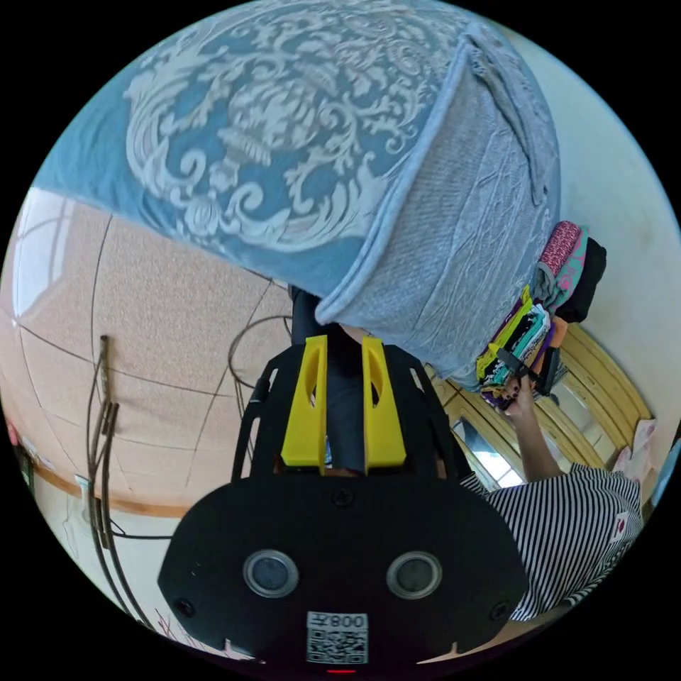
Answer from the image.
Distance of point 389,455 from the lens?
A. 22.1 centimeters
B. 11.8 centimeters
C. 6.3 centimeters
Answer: C
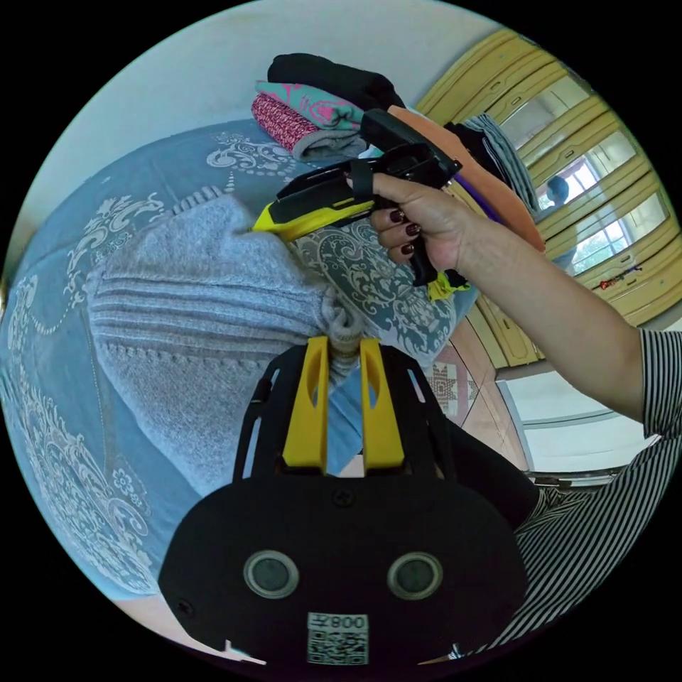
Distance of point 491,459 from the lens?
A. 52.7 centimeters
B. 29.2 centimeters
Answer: B
